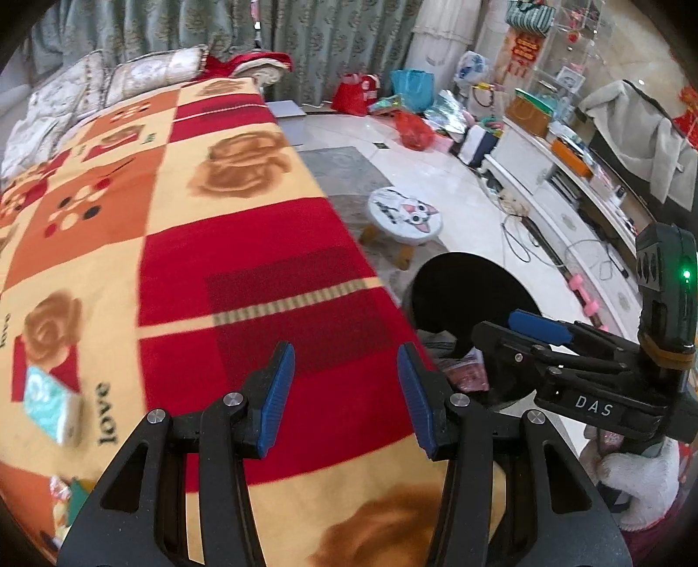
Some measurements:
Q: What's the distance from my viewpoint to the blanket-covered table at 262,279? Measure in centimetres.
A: 24.0 cm
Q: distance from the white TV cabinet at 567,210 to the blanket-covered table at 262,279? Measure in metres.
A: 1.581 m
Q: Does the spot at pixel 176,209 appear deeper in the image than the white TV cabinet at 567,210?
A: no
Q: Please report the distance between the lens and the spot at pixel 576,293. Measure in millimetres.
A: 1076 mm
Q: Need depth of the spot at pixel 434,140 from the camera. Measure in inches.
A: 62.2 in
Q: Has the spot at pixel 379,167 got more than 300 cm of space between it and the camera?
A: no
